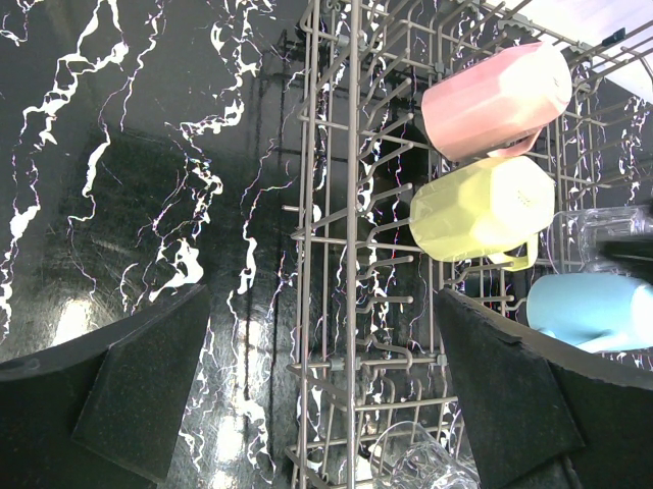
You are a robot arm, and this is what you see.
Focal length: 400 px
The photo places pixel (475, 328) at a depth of twelve centimetres.
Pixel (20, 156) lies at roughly thirty-one centimetres from the camera.
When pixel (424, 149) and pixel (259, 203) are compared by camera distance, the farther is pixel (424, 149).
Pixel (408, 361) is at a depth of forty-one centimetres.
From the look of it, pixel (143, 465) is ten centimetres from the camera.
